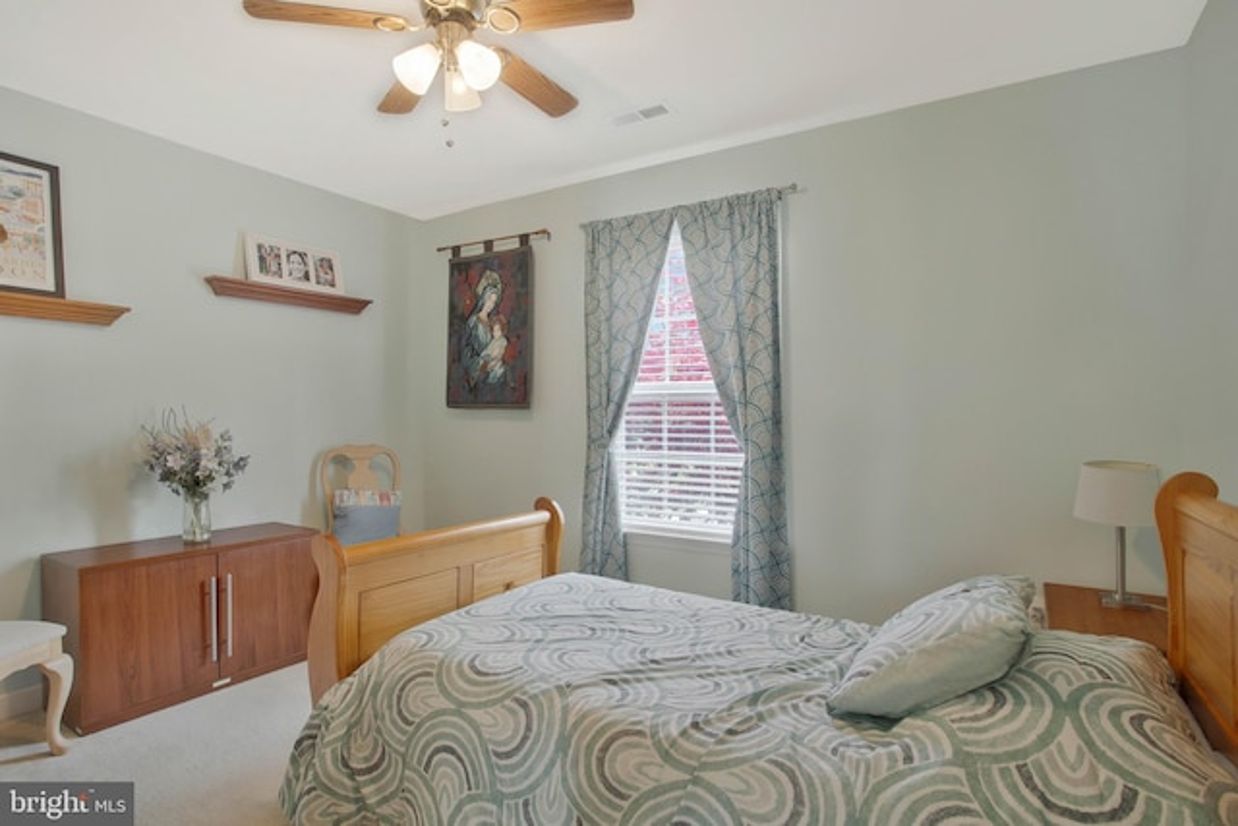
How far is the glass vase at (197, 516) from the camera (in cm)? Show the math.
Edges: (197, 497), (195, 543)
True span ≈ 22.4 cm
Apparent span = √((197 − 195)² + (543 − 497)²) = 46 px
Focal length ≈ 620 px
Distance = focal length × true span / apparent span = 620 × 22.4 / 46 = 301.9 cm
